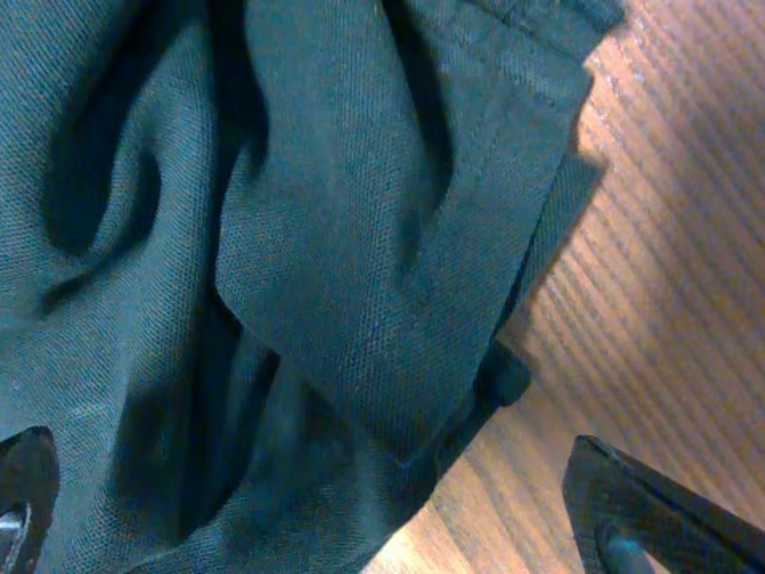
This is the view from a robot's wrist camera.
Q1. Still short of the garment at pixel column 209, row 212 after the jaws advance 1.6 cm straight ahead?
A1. Yes.

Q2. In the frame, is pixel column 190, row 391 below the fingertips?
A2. No.

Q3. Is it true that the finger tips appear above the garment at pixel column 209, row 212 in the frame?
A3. No.

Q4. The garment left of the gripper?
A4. Yes.

